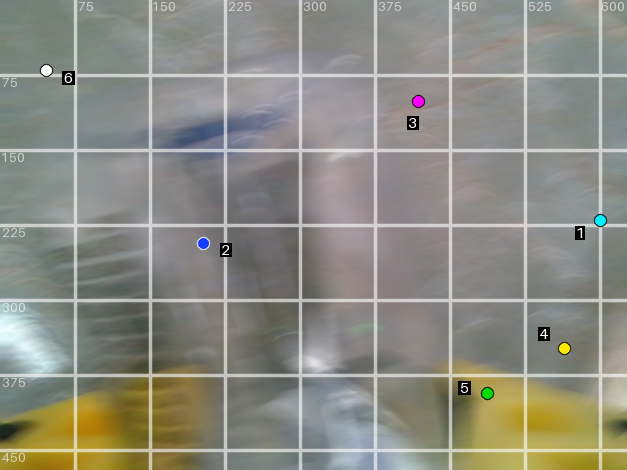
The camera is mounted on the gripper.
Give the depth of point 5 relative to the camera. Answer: 3 inches
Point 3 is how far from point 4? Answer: 3 inches
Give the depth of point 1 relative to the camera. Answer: 4 inches
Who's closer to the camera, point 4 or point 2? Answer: point 2
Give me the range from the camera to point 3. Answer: 4 inches
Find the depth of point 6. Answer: 3 inches
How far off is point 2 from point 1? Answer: 5 inches
